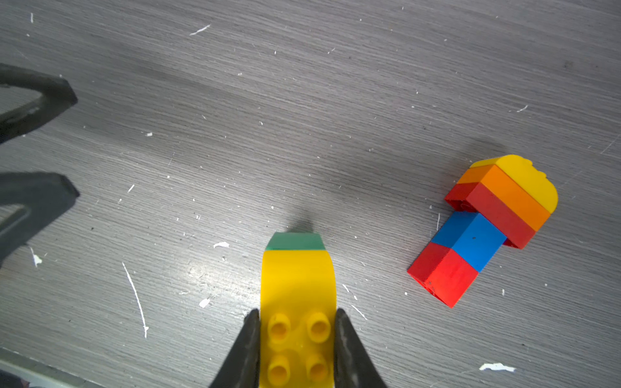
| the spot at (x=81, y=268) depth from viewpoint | 23 cm |
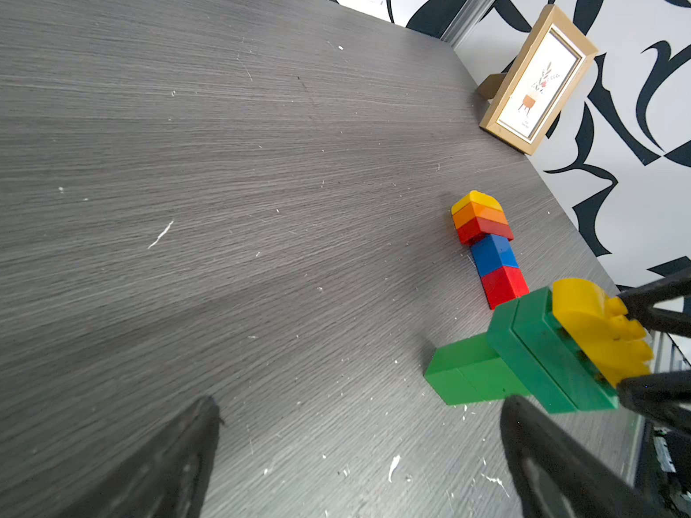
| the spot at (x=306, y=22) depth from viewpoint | 41 cm |
